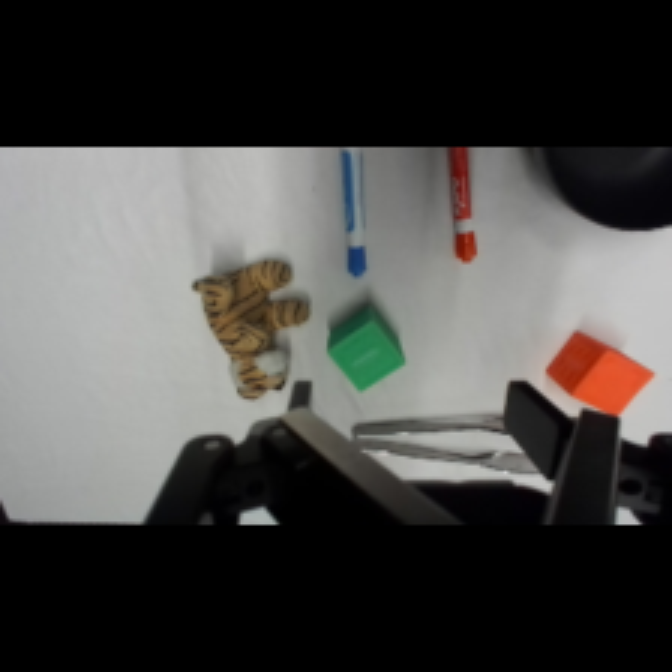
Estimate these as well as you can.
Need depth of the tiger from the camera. The tiger sits about 345 mm away.
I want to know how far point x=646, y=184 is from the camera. Roughly 317 mm.
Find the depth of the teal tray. I don't see any teal tray in this image.
